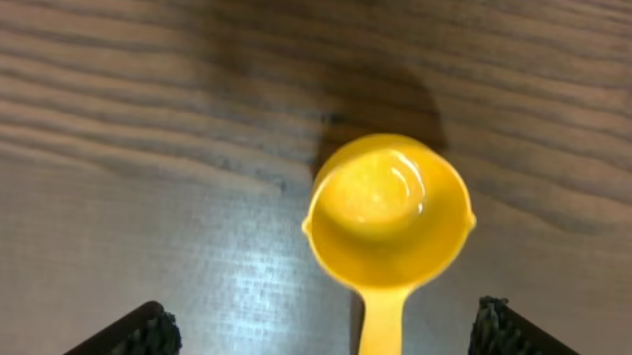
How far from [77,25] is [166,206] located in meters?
0.083

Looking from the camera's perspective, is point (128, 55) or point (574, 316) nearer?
point (128, 55)

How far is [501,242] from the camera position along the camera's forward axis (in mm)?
202

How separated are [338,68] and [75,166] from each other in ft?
0.403

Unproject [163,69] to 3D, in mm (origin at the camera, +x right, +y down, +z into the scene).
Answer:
(-64, -46, 179)

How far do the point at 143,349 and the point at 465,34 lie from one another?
0.551 feet

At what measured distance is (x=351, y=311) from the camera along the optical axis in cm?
20.7

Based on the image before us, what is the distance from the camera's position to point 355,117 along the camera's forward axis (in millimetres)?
186

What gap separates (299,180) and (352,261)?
4.3 centimetres

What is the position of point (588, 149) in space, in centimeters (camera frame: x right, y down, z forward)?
(12.8, -1.3, 19.3)

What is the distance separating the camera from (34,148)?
0.184 meters

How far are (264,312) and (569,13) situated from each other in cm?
19.5

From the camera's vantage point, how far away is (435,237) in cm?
18.2

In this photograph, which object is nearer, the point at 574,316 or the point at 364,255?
the point at 364,255

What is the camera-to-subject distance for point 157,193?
191 mm

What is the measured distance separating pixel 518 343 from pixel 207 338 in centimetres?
16.5

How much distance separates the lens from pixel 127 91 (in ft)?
0.592

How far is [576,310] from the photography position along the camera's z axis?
8.34 inches

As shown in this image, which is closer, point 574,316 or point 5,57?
point 5,57

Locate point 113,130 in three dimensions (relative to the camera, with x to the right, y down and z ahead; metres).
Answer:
(-0.087, -0.020, 0.184)

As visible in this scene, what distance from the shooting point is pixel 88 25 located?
0.572 ft
